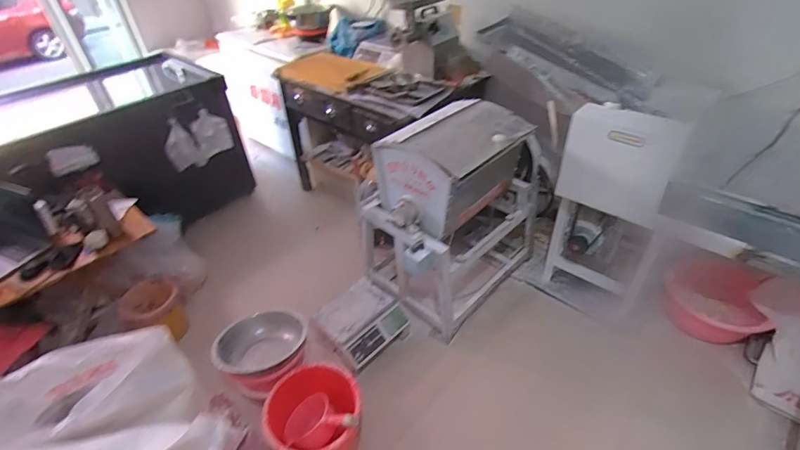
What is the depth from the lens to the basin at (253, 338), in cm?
149.6
